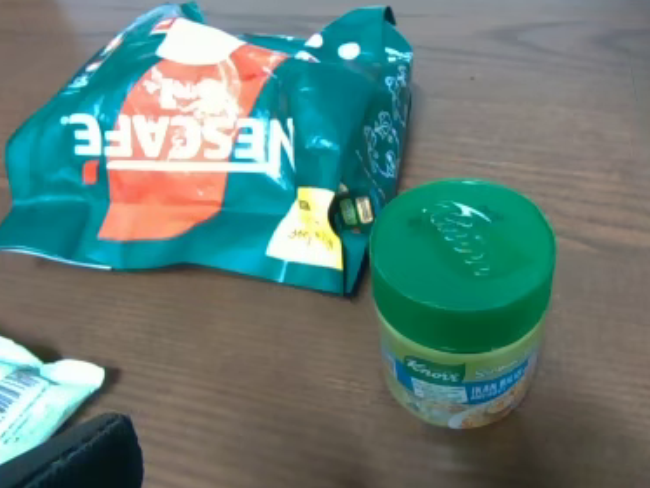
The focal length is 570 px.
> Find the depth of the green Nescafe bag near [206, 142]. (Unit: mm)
From where the picture was taken, the green Nescafe bag near [206, 142] is about 304 millimeters away.
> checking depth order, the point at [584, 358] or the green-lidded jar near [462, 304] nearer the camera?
Of the point at [584, 358] and the green-lidded jar near [462, 304], nearest the camera position is the green-lidded jar near [462, 304].
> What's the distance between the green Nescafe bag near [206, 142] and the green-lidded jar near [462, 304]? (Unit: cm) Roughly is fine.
The distance separating the green Nescafe bag near [206, 142] and the green-lidded jar near [462, 304] is roughly 18 centimeters.
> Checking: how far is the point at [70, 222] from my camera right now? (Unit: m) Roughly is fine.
From where the picture was taken, the point at [70, 222] is about 0.32 meters away.
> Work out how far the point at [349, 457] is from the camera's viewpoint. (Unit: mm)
Seen from the camera, the point at [349, 457] lies at a depth of 231 millimeters.
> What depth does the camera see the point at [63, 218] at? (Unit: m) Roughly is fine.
The depth of the point at [63, 218] is 0.32 meters.
